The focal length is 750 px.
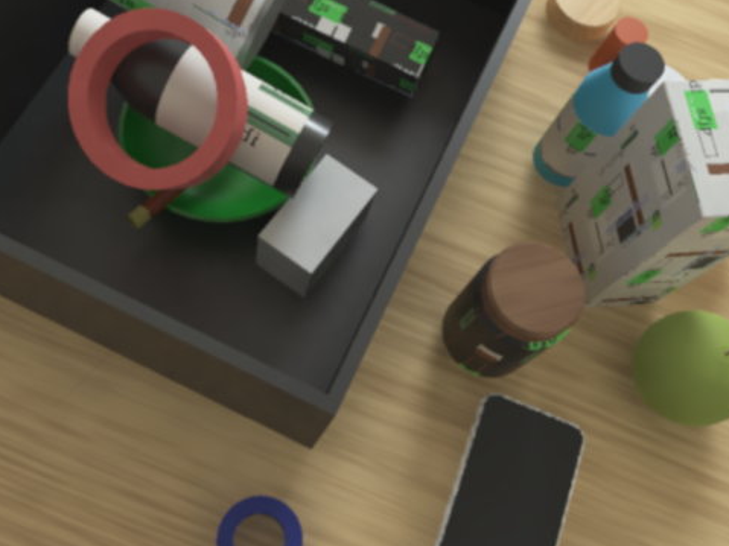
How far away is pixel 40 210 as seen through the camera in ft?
1.68

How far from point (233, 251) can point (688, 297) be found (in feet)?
1.11

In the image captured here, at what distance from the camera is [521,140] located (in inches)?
23.74

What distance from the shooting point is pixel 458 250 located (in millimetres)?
559

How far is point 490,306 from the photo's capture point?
44.3 cm

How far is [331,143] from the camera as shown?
57.0cm

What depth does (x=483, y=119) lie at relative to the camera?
0.60 meters

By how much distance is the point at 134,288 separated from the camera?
19.84 inches

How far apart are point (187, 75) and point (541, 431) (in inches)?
12.67

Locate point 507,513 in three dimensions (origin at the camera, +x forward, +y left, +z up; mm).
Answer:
(486, -92, -155)

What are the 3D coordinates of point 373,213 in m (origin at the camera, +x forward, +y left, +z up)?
(0.555, -0.007, 0.043)

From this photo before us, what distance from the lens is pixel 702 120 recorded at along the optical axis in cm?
44.1

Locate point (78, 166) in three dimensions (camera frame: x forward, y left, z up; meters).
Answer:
(0.529, 0.203, 0.076)

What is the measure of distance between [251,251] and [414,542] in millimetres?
224

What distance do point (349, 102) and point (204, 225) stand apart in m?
0.15

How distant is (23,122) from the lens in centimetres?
53.5
